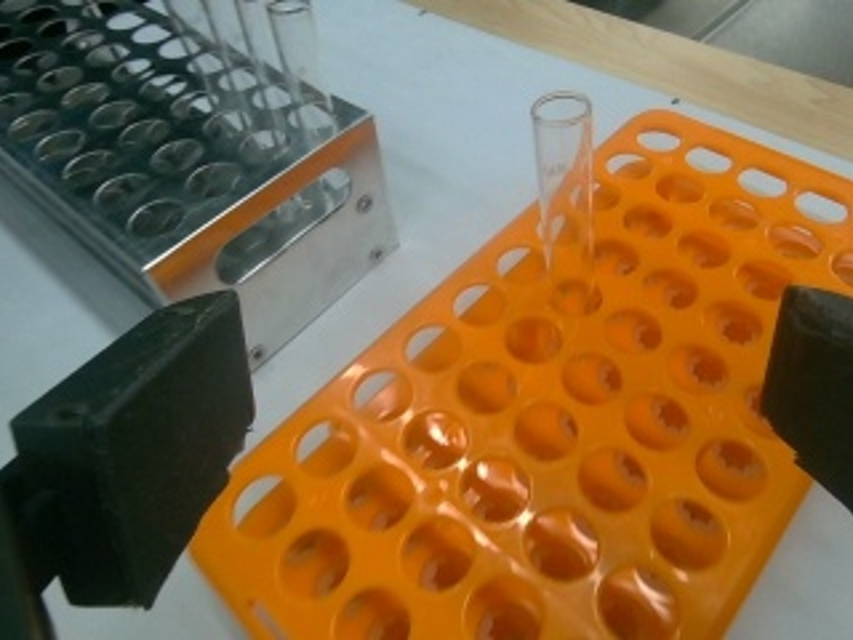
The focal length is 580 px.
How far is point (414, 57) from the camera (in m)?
0.382
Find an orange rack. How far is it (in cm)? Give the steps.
Position in the image: (531, 484)
Opposite edges: (455, 273), (743, 595)
Size in the image = sqrt((743 - 455)**2 + (595 - 273)**2) = 432 px
Actual size ~ 12.5 cm
Distance = focal length * actual size / size in the image = 580 * 12.5 / 432 = 16.8 cm
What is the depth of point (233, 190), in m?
0.199
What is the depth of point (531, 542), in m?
0.148
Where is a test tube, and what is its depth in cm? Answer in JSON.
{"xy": [563, 132], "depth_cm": 14.1}
